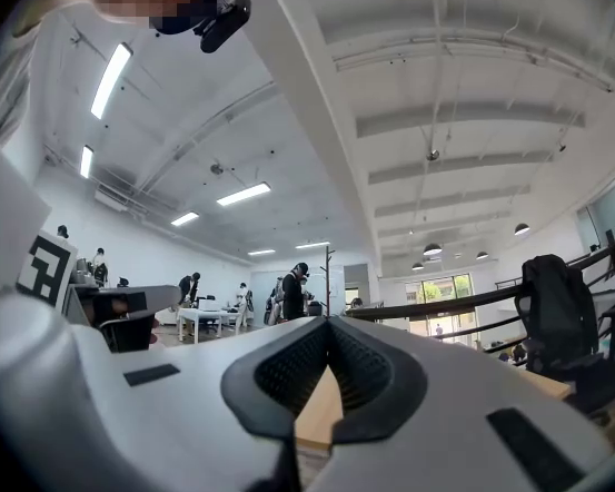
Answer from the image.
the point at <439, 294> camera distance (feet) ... 17.8
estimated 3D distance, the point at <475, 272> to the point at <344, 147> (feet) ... 25.0
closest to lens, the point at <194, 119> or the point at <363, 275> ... point at <194, 119>
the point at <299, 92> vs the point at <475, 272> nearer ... point at <299, 92>
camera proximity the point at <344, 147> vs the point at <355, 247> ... point at <344, 147>
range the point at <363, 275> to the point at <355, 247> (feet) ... 3.8
